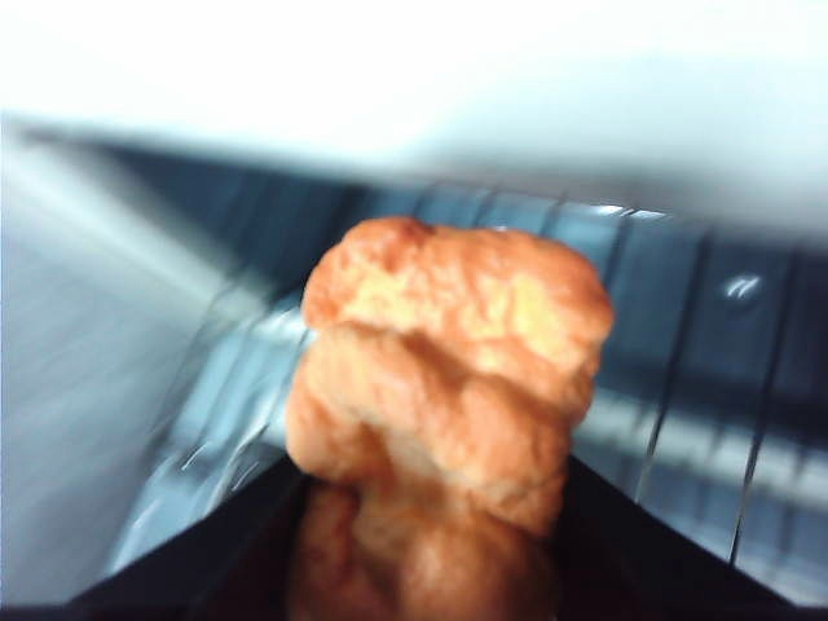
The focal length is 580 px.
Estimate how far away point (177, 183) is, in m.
0.206
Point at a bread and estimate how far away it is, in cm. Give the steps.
Pixel: (446, 415)
Edge pixels: (286, 407), (570, 452)
Apparent span = √((570 − 286)² + (452 − 407)²) = 288 px
Real span ≈ 4.3 cm
Distance = focal length × real span ÷ apparent span = 580 × 4.3 ÷ 288 = 8.7 cm
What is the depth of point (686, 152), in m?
0.097
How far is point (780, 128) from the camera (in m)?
0.087
